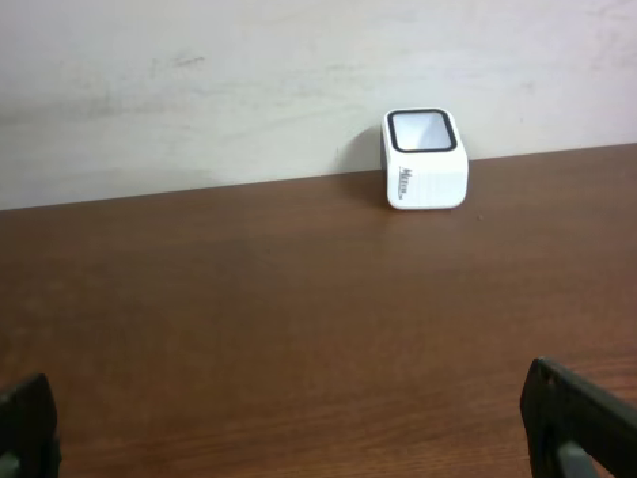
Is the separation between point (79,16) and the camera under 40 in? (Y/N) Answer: Y
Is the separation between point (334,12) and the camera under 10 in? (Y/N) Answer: N
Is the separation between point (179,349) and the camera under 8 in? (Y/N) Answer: N
